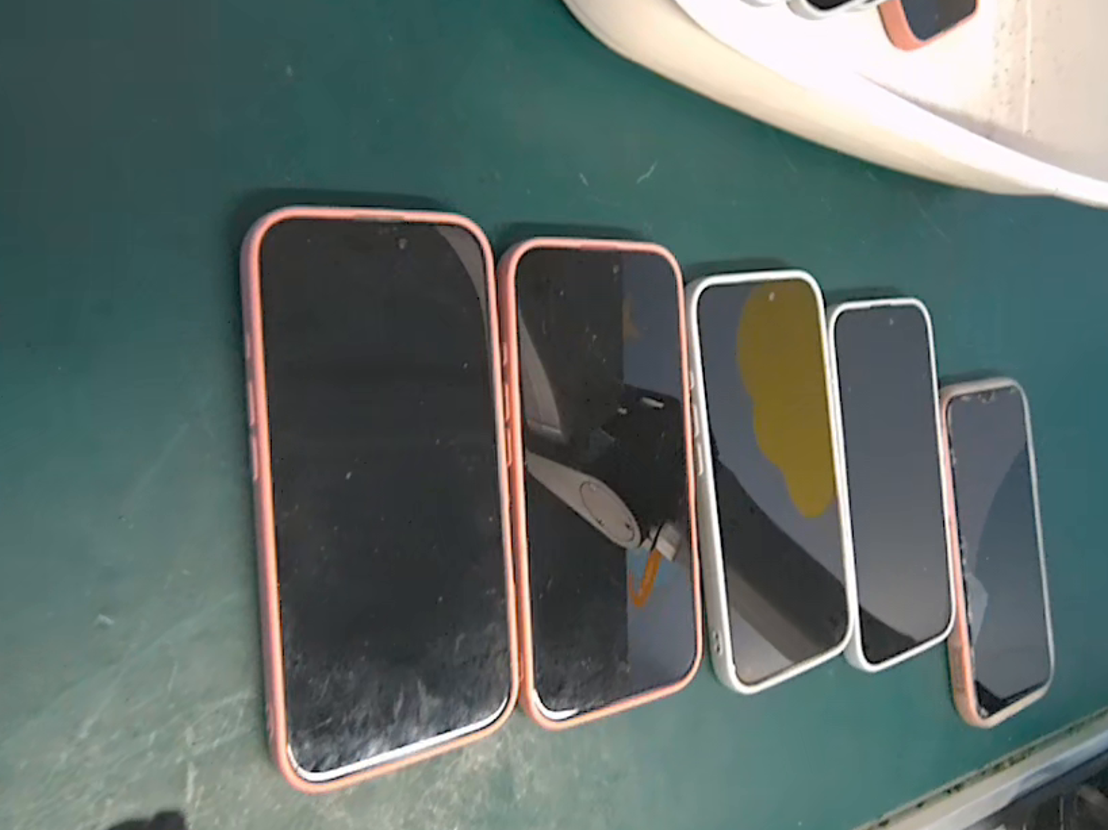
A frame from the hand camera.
Please work out how wide the phone at (378,456) is. Use cm. Tell me briefly.
Around 7.2cm, I'd say.
Report the depth value at the phone at (378,456). Use cm. Tell me briefly.
26.1cm, roughly.
